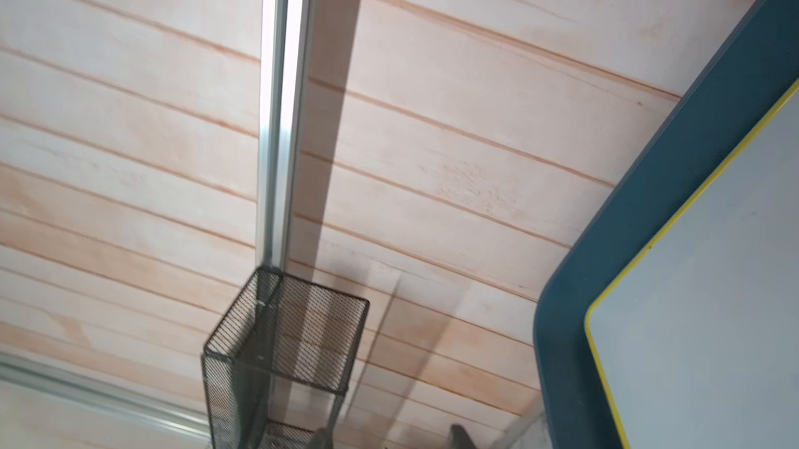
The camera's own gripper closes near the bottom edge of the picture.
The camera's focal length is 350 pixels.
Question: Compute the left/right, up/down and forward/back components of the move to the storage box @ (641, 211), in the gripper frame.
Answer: Right by 219mm, down by 22mm and forward by 229mm.

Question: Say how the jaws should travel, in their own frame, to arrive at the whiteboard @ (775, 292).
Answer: Right by 242mm, down by 34mm and forward by 125mm.

